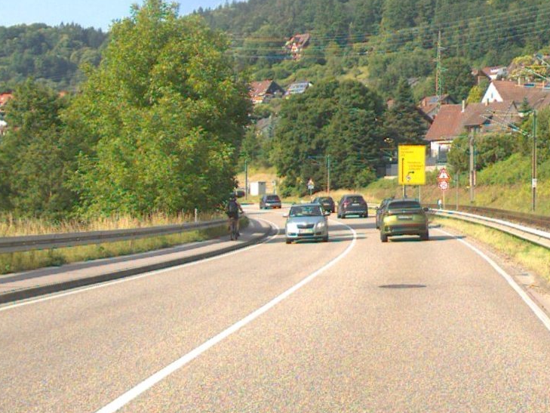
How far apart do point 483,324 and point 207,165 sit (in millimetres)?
36864

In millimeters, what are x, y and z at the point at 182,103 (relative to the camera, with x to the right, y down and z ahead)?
(-4413, -4711, 59749)

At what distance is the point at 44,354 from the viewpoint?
1206 centimetres

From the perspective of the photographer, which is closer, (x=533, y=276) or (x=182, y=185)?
(x=533, y=276)

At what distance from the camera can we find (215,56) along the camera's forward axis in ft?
197

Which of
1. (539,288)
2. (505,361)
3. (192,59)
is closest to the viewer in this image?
(505,361)

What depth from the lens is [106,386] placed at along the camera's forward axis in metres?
9.96

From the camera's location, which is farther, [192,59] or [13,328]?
[192,59]

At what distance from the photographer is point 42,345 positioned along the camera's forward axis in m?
12.9

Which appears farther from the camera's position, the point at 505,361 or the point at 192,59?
the point at 192,59

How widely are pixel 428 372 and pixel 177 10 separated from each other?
55.4 metres

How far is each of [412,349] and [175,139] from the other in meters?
38.5

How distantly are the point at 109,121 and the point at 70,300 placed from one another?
110 feet

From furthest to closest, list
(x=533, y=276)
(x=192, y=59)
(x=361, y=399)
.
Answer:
(x=192, y=59) → (x=533, y=276) → (x=361, y=399)

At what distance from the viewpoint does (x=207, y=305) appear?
17650 millimetres

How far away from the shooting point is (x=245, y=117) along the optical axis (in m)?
64.4

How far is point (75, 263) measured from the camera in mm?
27362

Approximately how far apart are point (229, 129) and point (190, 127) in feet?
32.1

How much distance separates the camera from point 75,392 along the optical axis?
965 centimetres

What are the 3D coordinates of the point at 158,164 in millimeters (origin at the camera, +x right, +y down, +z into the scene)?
(-4512, -1565, 48750)

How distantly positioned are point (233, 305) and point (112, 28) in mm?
46821

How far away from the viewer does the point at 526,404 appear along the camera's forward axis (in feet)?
28.8

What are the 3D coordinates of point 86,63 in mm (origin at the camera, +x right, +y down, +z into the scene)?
(-9816, -7132, 65698)
